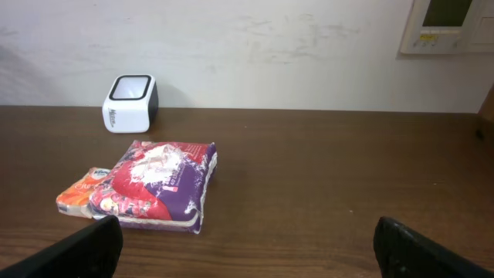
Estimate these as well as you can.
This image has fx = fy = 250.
[request] Looking at the red-and-purple pack at pixel x=150, y=192, how wide is it? In centimetres, please. Reply in plain English.
[reply] I'd put it at 12 cm.
[request] Tell me how far into the scene the red-and-purple pack at pixel x=150, y=192 sits, measured from the camera. In centimetres, please. Reply in plain English.
[reply] The camera is 27 cm from the red-and-purple pack at pixel x=150, y=192.
[request] distance from camera to the orange packet at pixel x=72, y=200? In centimetres, please. Reply in plain English.
[reply] Roughly 31 cm from the viewpoint.
[request] How far is the red-and-purple pack at pixel x=150, y=192 located from the orange packet at pixel x=72, y=200? In centimetres, please. Reply in plain English.
[reply] 12 cm
